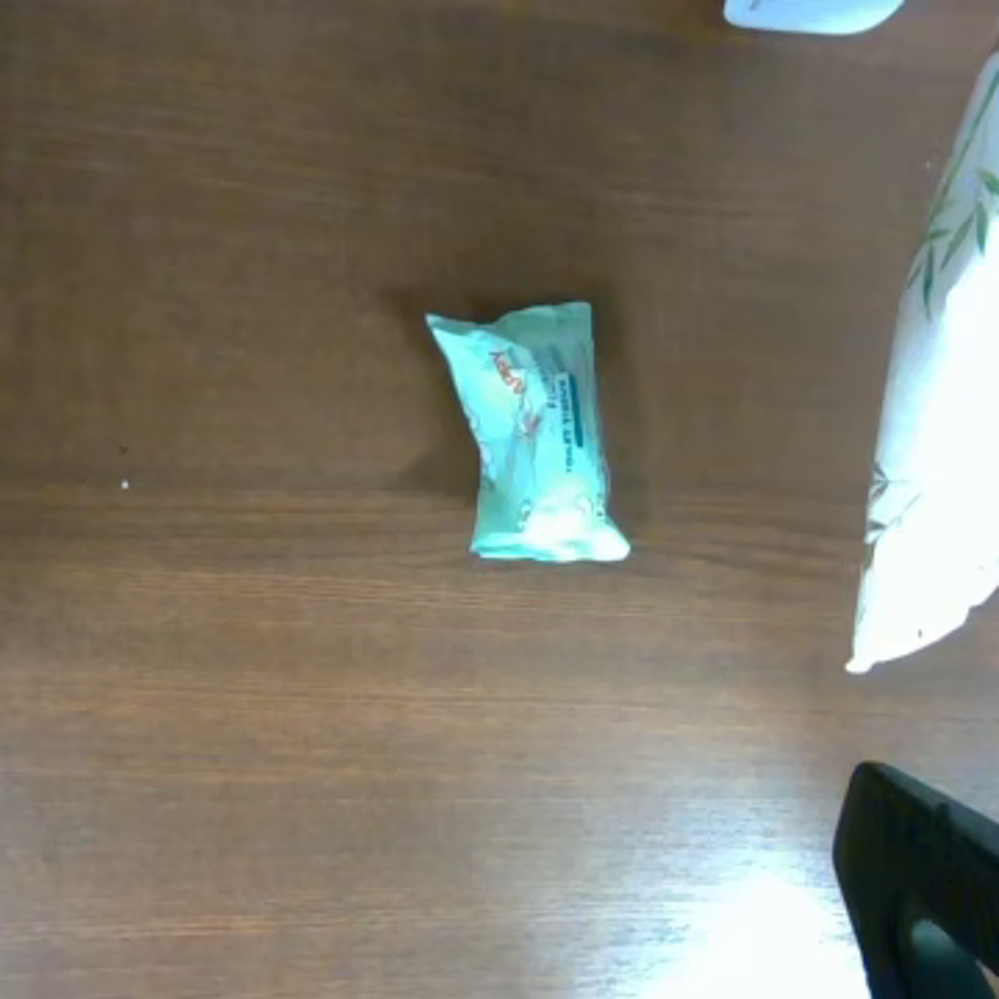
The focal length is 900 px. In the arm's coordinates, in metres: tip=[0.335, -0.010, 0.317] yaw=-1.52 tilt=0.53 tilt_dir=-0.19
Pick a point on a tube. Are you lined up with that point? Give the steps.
Tube: pixel (997, 362)
Where the gripper would land: (304, 613)
Error right in the image ≈ 0.214 m
Error up in the image ≈ 0.090 m
Image right, in the arm's axes = (cos(yaw), sin(yaw)) = (cos(-1.52), sin(-1.52)) = (0.051, -0.999)
Image up, in the arm's axes = (-sin(yaw), cos(yaw)) = (0.999, 0.051)
Move = error right × image right + error up × image up = 0.214 × (0.051, -0.999) + 0.090 × (0.999, 0.051) = (0.101, -0.209) m
Target = tip + move = (0.335, -0.010) + (0.101, -0.209) = (0.436, -0.219) m
Length of the move = √(0.101² + (-0.209)²) = 0.232 m
Lined up (within 0.02 m)? 0.232 ≥ 0.02, so no
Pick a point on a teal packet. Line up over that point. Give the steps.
Teal packet: pixel (534, 439)
Where the gripper would land: (304, 613)
Error right in the image ≈ 0.098 m
Error up in the image ≈ 0.078 m
Image right, in the arm's axes = (cos(yaw), sin(yaw)) = (cos(-1.52), sin(-1.52)) = (0.051, -0.999)
Image up, in the arm's axes = (-sin(yaw), cos(yaw)) = (0.999, 0.051)
Move = error right × image right + error up × image up = 0.098 × (0.051, -0.999) + 0.078 × (0.999, 0.051) = (0.083, -0.094) m
Target = tip + move = (0.335, -0.010) + (0.083, -0.094) = (0.418, -0.104) m
Length of the move = √(0.083² + (-0.094)²) = 0.125 m
Already lined up (within 0.02 m)? 0.125 ≥ 0.02, so no
